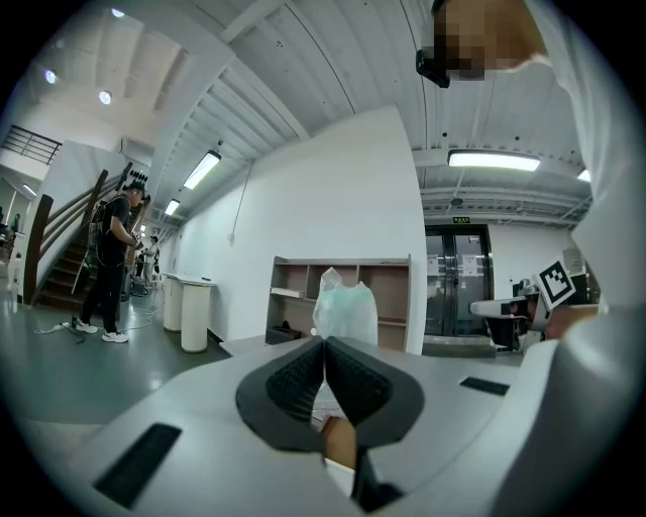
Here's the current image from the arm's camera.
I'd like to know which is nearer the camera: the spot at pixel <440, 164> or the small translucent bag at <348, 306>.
The small translucent bag at <348, 306>.
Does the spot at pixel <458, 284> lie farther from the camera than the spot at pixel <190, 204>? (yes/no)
No.
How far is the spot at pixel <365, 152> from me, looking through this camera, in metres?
I'd estimate 1.1 m.
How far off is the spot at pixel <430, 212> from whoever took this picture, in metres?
2.8 m.
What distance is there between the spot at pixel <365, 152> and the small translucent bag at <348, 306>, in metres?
That's roughly 1.4 m.
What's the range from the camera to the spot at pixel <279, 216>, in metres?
I'd say 1.4 m.
